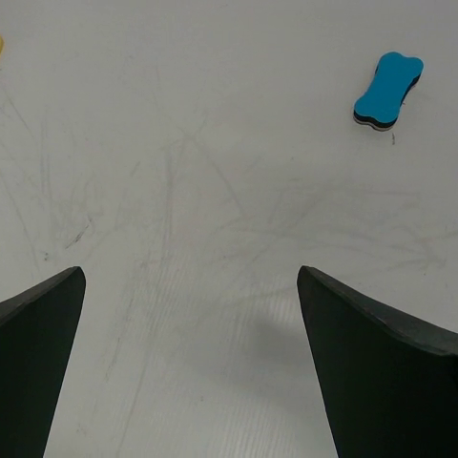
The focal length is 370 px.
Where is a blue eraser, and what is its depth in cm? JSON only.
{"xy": [398, 72], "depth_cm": 35.1}
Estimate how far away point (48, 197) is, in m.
0.464
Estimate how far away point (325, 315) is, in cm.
12.0
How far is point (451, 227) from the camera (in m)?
0.323
